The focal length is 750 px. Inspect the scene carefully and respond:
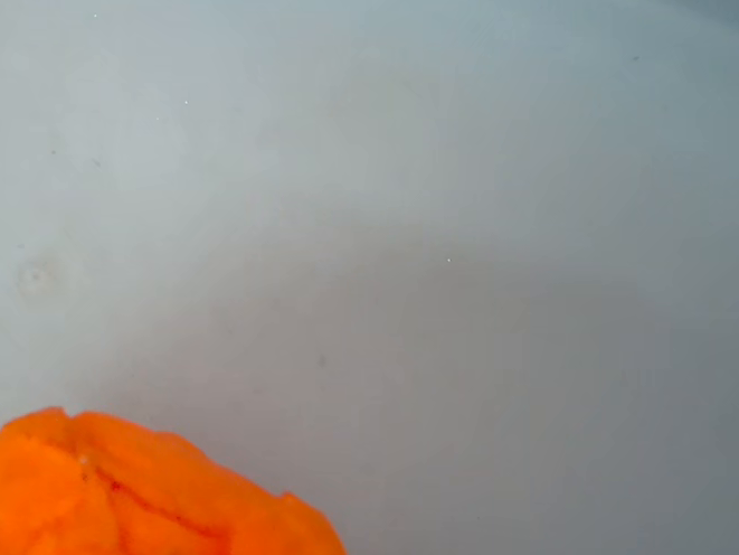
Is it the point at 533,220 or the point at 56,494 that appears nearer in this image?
the point at 56,494

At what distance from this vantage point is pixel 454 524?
0.141 m

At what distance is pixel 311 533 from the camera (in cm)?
8.6

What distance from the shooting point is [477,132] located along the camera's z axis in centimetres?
14.9

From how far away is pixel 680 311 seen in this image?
5.85 inches

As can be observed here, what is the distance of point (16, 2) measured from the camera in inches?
5.69

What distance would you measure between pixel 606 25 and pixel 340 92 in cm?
4.5

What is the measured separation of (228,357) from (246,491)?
5.6 centimetres

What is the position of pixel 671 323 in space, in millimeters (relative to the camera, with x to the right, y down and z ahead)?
(45, 7, 148)

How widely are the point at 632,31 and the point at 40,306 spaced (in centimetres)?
11.5

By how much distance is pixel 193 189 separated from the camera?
14.3cm

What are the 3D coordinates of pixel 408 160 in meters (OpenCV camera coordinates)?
(0.005, -0.020, 0.148)

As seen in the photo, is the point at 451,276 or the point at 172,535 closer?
the point at 172,535

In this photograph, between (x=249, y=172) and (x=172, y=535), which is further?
(x=249, y=172)

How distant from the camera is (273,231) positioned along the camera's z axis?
14.4 cm

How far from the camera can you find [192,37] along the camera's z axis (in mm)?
147

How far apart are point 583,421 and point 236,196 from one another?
2.67 inches

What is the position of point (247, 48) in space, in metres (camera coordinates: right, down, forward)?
(-0.024, -0.042, 0.148)

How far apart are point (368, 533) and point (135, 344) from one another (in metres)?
0.051

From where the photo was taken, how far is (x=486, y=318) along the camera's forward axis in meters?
0.146
